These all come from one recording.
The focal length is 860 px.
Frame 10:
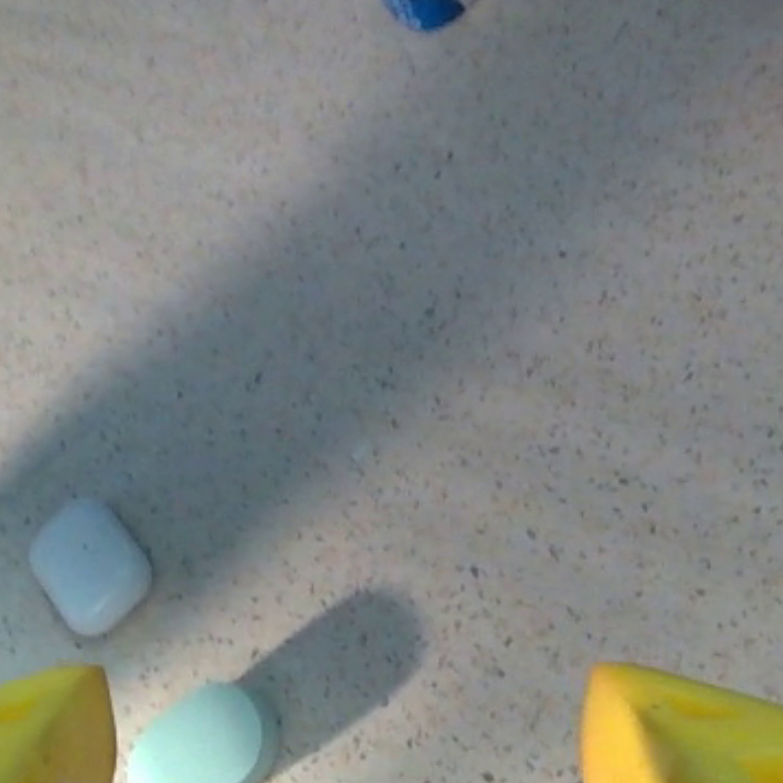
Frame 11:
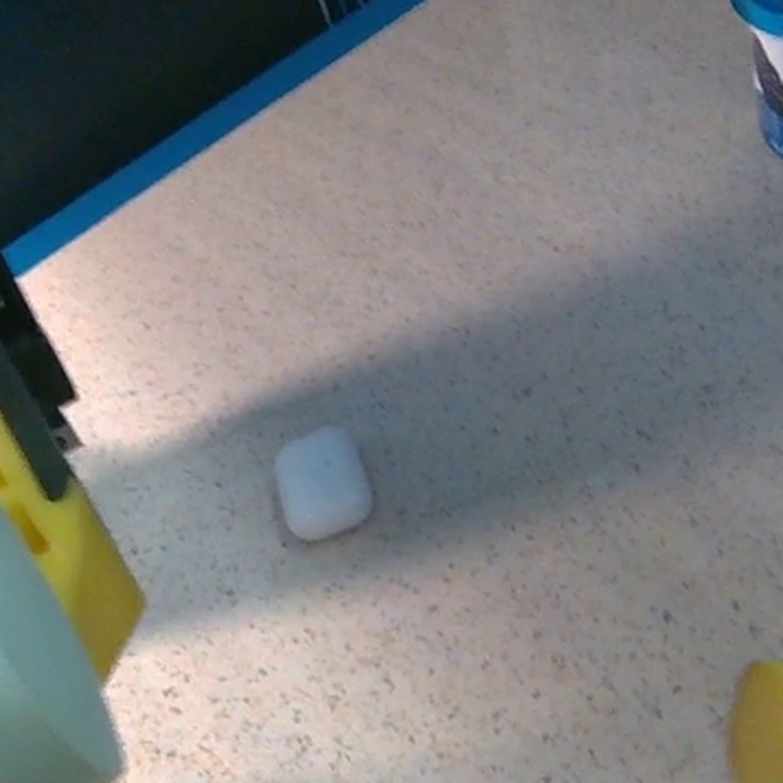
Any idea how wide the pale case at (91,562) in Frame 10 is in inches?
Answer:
1.8 inches
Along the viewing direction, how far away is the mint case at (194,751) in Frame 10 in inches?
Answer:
12.6 inches
